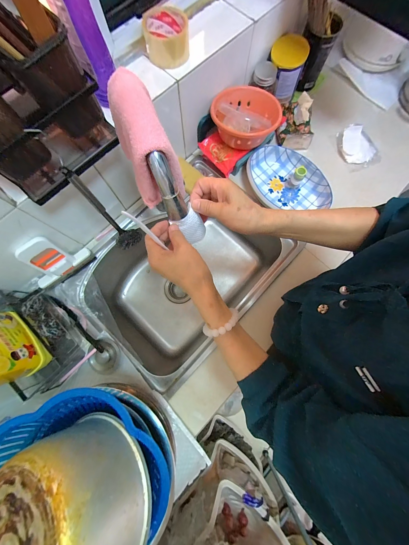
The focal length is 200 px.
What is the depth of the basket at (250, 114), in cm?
52.4
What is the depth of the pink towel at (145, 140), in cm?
27.3
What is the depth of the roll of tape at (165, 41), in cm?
40.8
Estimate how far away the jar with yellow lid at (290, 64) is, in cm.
58.0
